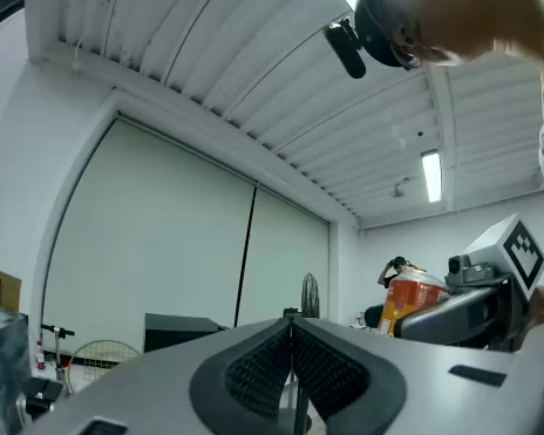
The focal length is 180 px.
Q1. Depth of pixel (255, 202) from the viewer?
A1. Approx. 223.2 centimeters

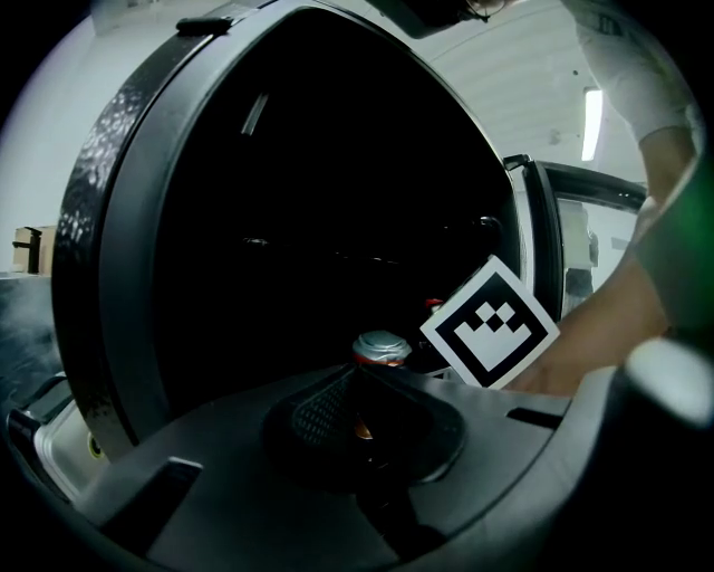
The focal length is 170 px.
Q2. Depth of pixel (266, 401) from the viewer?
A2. Approx. 6.4 centimeters

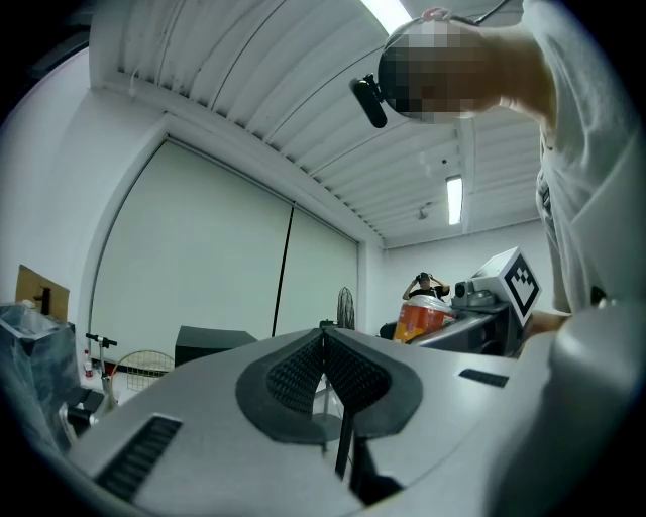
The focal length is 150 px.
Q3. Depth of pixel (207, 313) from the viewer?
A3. Approx. 112.2 centimeters

